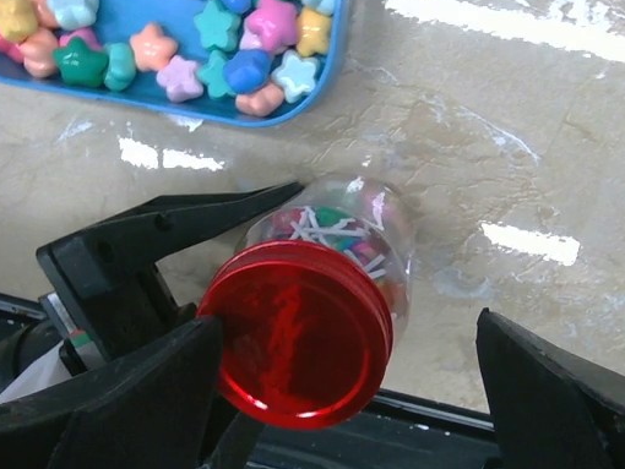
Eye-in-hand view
In 3D, how far are the fingertips from the blue tray at <129, 7>?
Answer:
20.5 centimeters
Should the jaws be shifted right to match up with the red lid at <306, 320>? (Y/N)
Answer:
N
